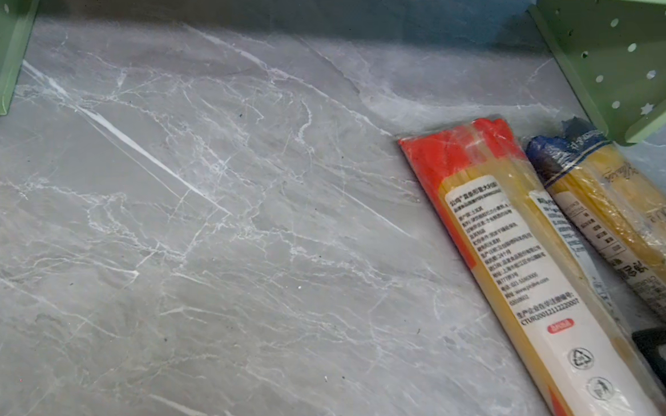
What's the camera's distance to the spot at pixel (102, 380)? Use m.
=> 0.175 meters.
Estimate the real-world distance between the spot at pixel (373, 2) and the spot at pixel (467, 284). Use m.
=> 0.280 meters.
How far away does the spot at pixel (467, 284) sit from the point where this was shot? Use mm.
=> 278 millimeters.
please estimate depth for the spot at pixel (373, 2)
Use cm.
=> 41.6 centimeters.
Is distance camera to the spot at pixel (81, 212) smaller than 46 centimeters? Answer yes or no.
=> Yes.
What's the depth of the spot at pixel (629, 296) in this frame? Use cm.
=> 31.5 centimeters.
